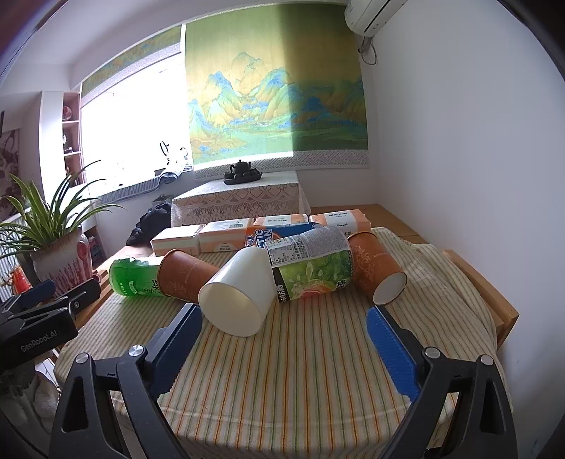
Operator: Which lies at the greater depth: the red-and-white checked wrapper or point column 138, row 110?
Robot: red-and-white checked wrapper not visible
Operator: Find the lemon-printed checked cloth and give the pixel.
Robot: not visible
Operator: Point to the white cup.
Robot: column 240, row 292
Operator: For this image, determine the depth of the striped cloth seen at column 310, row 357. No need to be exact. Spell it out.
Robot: twenty centimetres
